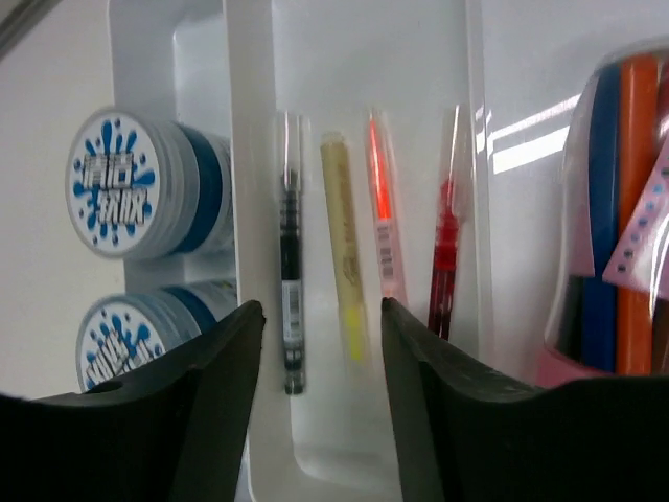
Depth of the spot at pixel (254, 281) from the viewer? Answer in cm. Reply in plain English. In this image, the depth of the spot at pixel (254, 281) is roughly 19.2 centimetres.
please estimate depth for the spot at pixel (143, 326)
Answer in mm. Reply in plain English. From the lens, the spot at pixel (143, 326) is about 167 millimetres away.
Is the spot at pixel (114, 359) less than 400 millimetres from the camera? Yes.
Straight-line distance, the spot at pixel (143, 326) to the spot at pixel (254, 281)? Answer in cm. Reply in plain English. The spot at pixel (143, 326) and the spot at pixel (254, 281) sit about 5.0 centimetres from each other.
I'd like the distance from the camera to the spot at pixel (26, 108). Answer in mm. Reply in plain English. Looking through the camera, the spot at pixel (26, 108) is about 325 millimetres away.
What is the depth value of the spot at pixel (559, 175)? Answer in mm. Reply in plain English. The camera is separated from the spot at pixel (559, 175) by 155 millimetres.
